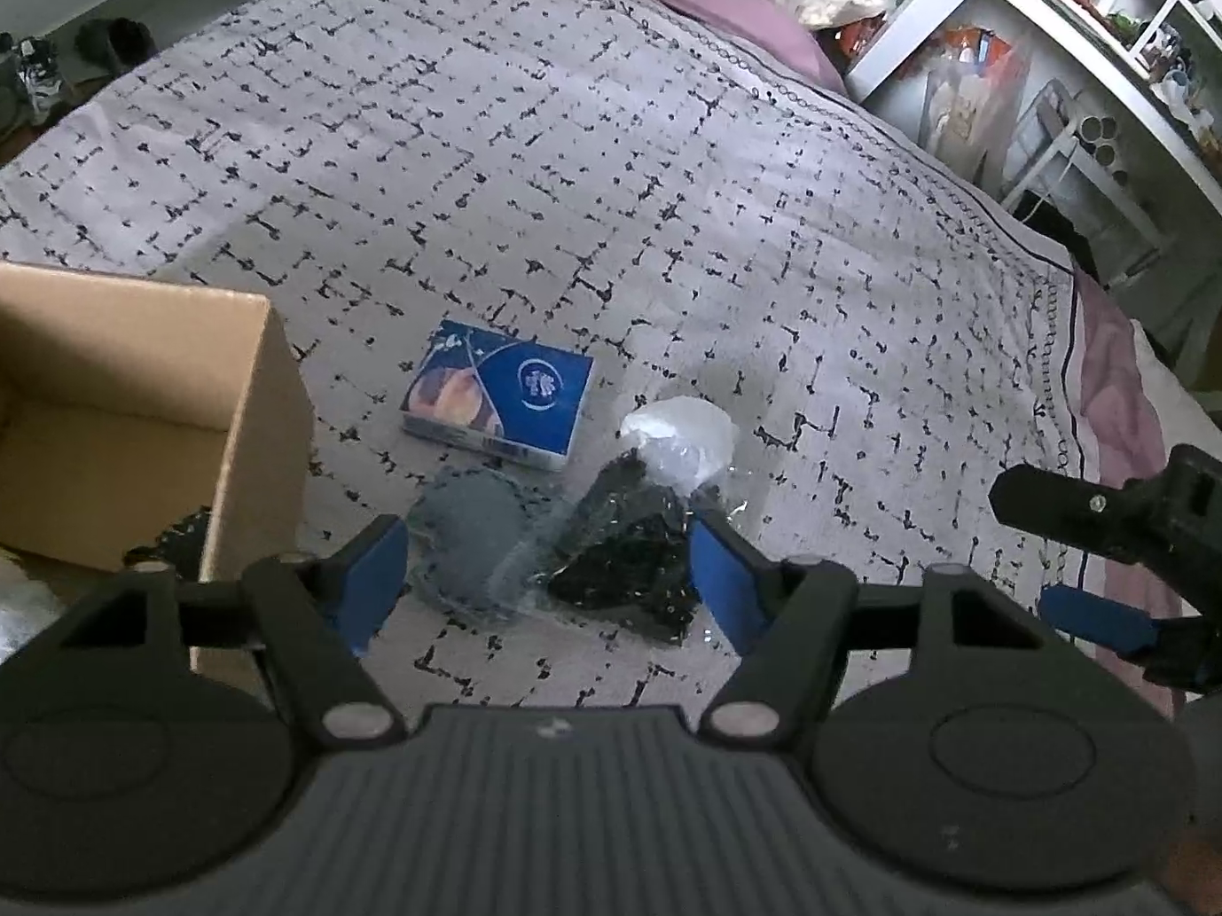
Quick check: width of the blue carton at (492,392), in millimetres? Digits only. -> 69
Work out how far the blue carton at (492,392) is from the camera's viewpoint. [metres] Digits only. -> 0.269
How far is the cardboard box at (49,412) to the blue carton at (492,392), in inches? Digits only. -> 7.9
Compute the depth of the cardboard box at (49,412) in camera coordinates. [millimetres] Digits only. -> 227
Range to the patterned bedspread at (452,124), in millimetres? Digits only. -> 401
